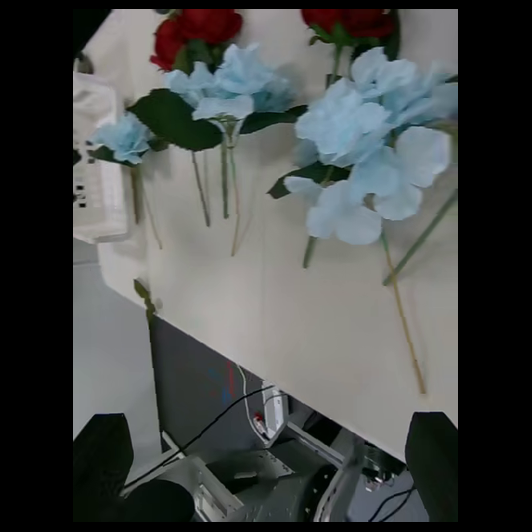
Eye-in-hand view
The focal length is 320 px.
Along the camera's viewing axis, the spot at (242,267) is 51.8 centimeters out.
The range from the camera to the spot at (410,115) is 21.8 centimeters.
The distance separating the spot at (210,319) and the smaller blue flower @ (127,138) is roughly 39.4 centimeters.
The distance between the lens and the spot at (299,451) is 67.9 centimeters.
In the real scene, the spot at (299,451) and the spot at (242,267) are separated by 44.6 centimeters, point to point.
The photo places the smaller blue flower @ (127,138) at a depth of 61.9 centimeters.
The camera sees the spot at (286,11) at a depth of 37.1 centimeters.
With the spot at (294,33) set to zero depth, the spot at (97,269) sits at 208.9 centimeters.
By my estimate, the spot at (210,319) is 62.2 centimeters from the camera.
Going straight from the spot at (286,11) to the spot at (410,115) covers 26.1 centimeters.
